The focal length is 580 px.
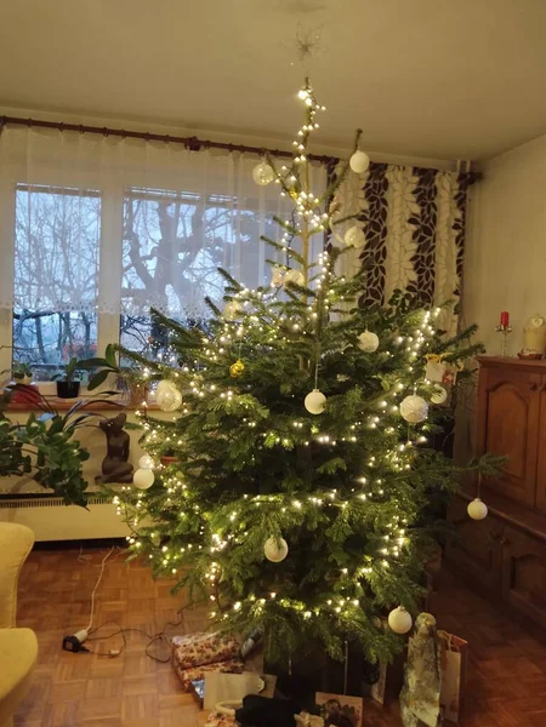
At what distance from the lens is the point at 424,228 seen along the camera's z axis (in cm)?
355

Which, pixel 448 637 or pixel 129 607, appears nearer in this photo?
pixel 448 637

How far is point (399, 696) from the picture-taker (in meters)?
1.92

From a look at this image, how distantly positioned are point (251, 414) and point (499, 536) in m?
1.59

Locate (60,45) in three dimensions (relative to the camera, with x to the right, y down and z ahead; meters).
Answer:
(-0.85, -1.27, 2.31)

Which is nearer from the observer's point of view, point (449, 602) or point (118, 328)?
point (449, 602)

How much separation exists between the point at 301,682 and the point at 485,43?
238cm

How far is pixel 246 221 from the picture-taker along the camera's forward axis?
10.8ft

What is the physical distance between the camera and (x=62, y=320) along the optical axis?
3.28 meters

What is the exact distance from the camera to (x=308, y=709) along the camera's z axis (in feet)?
6.03

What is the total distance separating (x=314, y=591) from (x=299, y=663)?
0.34 meters

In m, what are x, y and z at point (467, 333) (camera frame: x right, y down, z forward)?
(0.66, -0.10, 1.98)

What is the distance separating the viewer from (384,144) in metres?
3.37

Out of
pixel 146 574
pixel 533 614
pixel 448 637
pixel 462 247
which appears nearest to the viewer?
pixel 448 637

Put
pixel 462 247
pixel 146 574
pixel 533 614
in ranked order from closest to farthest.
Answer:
pixel 533 614, pixel 146 574, pixel 462 247

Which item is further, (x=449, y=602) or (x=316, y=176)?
(x=316, y=176)

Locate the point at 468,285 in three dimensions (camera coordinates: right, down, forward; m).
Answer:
(1.28, -0.51, 3.77)

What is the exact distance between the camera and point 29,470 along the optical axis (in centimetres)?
273

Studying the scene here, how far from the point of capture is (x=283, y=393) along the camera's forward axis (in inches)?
68.2

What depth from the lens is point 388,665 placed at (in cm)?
204

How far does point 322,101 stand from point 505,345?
1.70 m

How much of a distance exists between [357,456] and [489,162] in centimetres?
257

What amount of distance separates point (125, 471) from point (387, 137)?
7.64 ft
